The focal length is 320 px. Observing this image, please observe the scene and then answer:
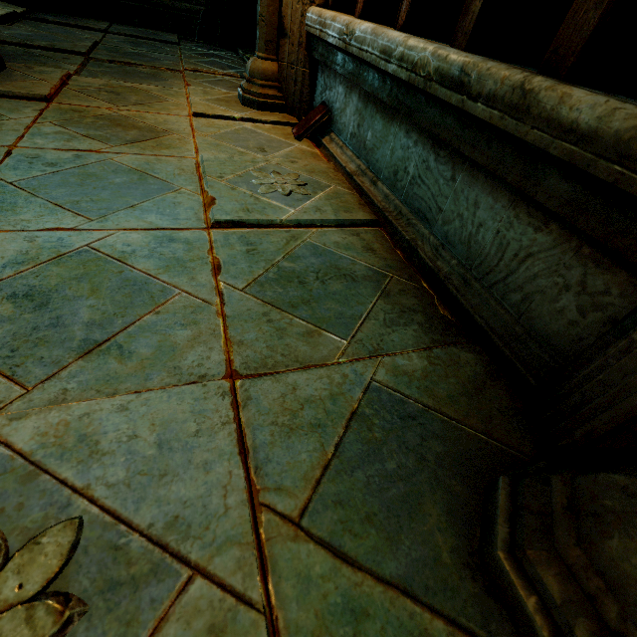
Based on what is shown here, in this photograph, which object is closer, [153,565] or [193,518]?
[153,565]

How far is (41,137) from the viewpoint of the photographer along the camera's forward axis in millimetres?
1981

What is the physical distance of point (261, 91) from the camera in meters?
3.04

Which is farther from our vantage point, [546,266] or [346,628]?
[546,266]

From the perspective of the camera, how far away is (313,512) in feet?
2.54

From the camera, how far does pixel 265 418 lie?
3.02 feet

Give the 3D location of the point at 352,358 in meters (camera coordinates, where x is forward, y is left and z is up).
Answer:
(1.17, -0.13, -0.15)

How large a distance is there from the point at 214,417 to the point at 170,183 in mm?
1550

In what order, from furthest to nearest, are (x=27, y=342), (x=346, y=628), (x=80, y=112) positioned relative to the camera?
(x=80, y=112) > (x=27, y=342) > (x=346, y=628)

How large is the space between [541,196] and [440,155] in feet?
2.28

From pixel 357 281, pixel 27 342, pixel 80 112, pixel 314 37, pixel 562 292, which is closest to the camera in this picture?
pixel 27 342

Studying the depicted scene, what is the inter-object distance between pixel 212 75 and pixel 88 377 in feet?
14.8

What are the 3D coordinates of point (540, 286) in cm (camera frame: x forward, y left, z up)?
(120, -84, 12)

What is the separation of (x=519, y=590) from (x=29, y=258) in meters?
1.84

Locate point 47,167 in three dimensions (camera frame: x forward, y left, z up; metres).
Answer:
(1.74, 1.49, 0.83)

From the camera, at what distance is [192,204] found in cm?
174

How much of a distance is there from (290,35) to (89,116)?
1.81 m

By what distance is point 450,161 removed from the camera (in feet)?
5.09

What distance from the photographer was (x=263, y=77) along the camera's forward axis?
2.99 meters

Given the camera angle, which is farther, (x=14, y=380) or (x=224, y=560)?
(x=14, y=380)

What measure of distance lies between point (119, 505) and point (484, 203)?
1636mm

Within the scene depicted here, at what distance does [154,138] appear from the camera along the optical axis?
228 cm

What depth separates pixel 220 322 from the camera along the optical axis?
3.88 feet
